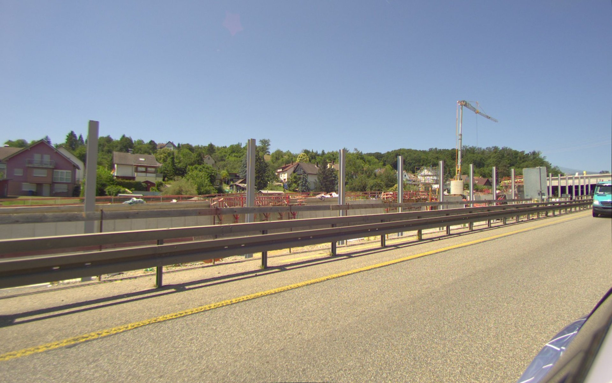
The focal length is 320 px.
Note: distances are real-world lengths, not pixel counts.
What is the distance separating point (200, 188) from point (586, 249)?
214 ft

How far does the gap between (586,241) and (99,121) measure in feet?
47.4

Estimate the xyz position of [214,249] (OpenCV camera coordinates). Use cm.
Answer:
(-903, 605, 3258)

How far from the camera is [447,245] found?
28.9 ft

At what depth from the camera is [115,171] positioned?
79181mm

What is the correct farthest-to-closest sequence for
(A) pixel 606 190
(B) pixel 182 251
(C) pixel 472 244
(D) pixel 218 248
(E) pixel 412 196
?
(E) pixel 412 196, (D) pixel 218 248, (B) pixel 182 251, (A) pixel 606 190, (C) pixel 472 244

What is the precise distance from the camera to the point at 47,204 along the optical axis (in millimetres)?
25679

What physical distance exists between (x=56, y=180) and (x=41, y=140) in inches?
299

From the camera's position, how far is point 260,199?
34.5m

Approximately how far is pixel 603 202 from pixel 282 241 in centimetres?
2832

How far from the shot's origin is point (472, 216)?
1212 cm

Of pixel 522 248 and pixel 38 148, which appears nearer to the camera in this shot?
pixel 522 248

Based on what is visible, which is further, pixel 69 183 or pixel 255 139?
pixel 69 183

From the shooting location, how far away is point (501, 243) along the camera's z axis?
9.14 metres

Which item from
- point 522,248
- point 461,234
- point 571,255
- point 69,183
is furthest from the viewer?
point 69,183

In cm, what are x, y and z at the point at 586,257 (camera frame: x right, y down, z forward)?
(653, 152, 724)

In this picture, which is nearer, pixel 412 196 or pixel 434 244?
pixel 434 244

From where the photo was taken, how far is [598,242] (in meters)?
9.36

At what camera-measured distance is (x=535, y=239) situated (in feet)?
32.9

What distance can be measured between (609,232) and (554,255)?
6631 millimetres

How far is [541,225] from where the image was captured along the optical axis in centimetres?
1406

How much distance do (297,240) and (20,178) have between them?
56268 mm

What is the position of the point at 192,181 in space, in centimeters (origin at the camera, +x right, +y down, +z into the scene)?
(-2395, -126, 6917)
